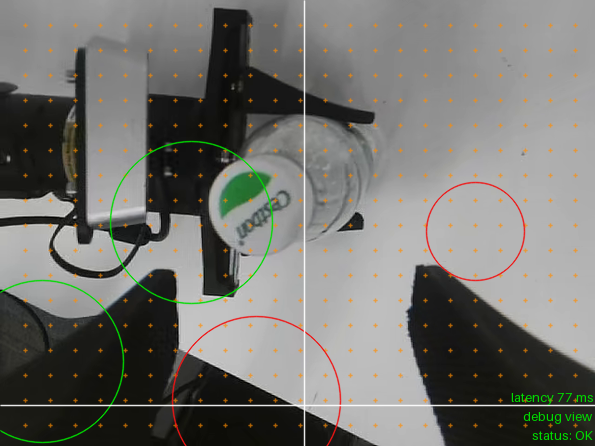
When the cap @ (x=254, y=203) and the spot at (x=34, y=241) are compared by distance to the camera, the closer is the cap @ (x=254, y=203).
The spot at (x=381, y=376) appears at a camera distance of 12.9 in.
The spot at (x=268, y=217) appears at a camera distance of 5.3 in.
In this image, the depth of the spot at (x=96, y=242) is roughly 14.4 in.
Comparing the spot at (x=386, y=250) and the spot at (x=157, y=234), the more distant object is the spot at (x=386, y=250).
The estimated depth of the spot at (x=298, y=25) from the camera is 11.7 in.
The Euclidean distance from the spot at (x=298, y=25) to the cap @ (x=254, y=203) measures 7.9 in.
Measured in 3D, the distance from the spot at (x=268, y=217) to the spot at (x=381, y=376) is 9.2 in.
